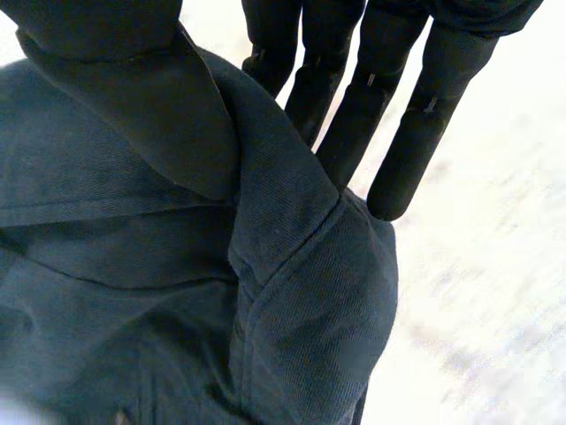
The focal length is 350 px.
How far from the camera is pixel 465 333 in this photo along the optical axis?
52.9cm

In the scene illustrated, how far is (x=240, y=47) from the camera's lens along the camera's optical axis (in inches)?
29.02

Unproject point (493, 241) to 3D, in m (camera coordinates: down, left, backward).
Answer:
(0.049, -0.329, -0.533)

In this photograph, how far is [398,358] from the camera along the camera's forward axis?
21.91 inches

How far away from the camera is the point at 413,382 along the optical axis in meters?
0.55

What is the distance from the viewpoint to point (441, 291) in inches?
21.58

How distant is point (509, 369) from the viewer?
0.50 m

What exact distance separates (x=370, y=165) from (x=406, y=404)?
392 mm

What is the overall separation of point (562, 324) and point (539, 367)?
6.9cm

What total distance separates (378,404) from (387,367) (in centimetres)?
6.1

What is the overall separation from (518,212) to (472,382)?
0.872 ft

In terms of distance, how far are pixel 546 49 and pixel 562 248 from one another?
31.1 centimetres

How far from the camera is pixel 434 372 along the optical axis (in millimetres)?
536

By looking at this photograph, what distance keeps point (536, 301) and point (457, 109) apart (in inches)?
12.57

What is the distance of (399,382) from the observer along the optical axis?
55.1cm

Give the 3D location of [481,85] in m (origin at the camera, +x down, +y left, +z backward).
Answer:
(-0.204, -0.331, -0.568)

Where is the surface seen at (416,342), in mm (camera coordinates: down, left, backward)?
(211, -217, -551)

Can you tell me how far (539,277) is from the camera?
507 mm
